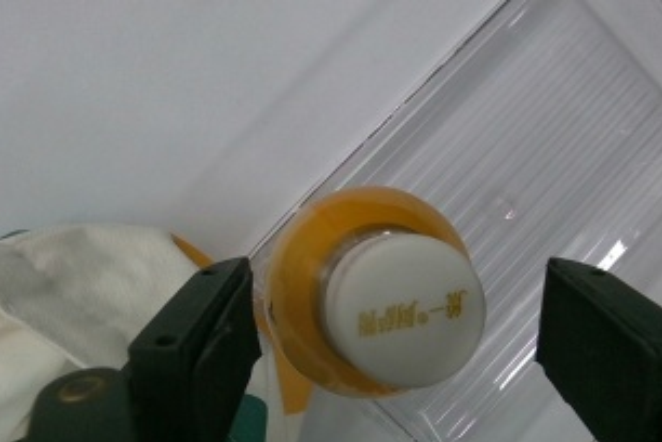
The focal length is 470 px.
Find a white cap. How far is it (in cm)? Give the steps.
Location: (403, 308)
Edge pixels: (323, 310), (483, 310)
Size in pixels = 483 - 323 = 160 px
Physical size ~ 3.0 cm
Depth = focal length * physical size / size in pixels = 470 * 3.0 / 160 = 8.8 cm
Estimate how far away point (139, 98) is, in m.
0.24
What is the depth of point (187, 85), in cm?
24.4
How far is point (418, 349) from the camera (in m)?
0.09
